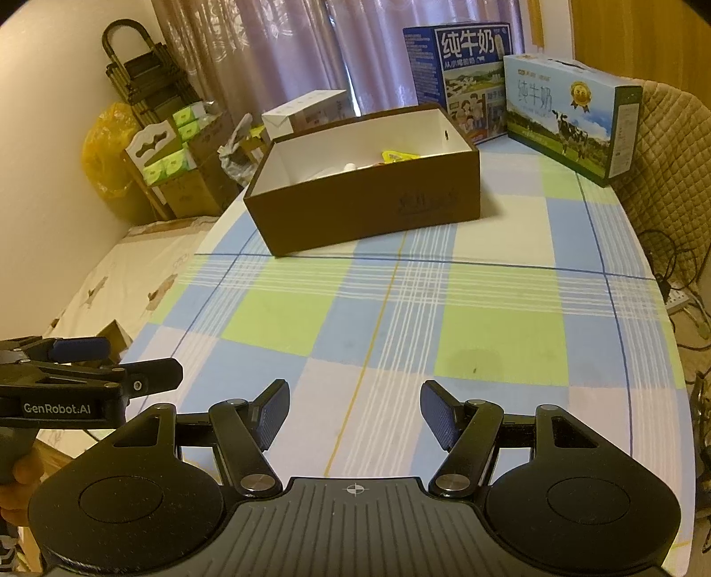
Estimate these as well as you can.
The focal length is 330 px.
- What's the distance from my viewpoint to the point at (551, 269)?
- About 0.383 m.
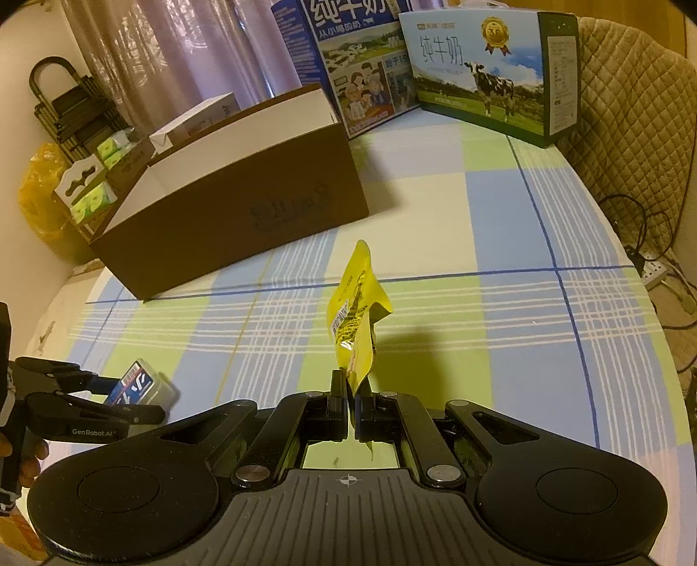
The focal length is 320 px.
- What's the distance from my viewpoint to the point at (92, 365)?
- About 0.346 m.
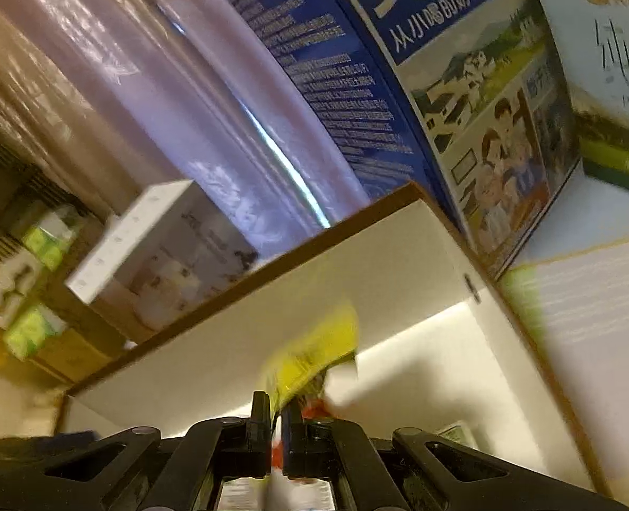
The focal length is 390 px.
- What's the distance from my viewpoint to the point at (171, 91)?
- About 1.201 m.
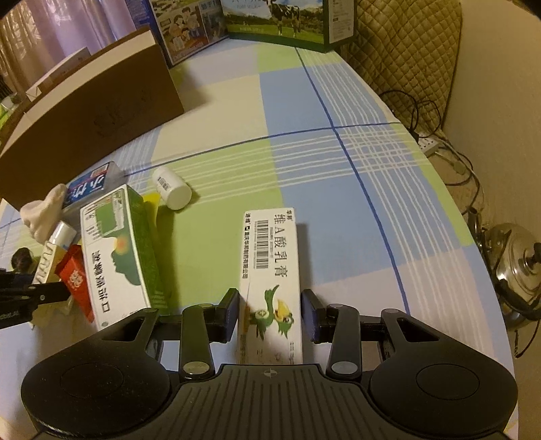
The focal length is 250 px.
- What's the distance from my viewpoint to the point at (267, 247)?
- About 0.149 m.
